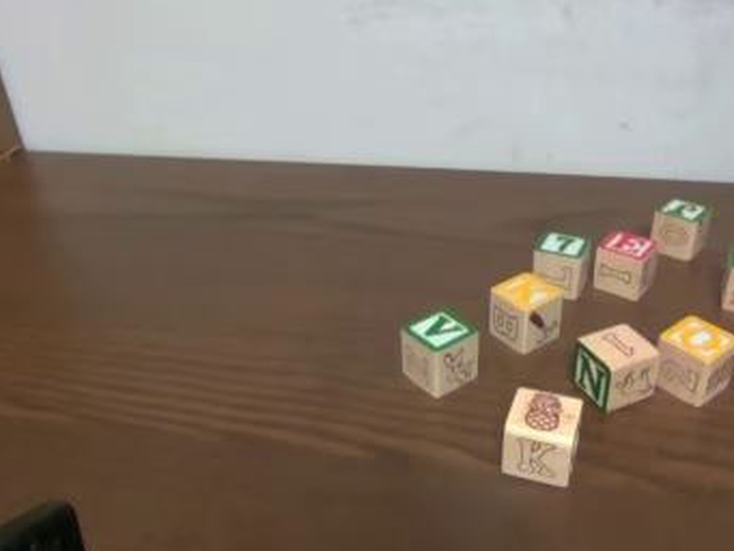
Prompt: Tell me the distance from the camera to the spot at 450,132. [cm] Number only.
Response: 61.1

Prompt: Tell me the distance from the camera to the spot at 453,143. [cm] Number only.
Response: 61.6

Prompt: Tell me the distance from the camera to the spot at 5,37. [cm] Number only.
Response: 67.6

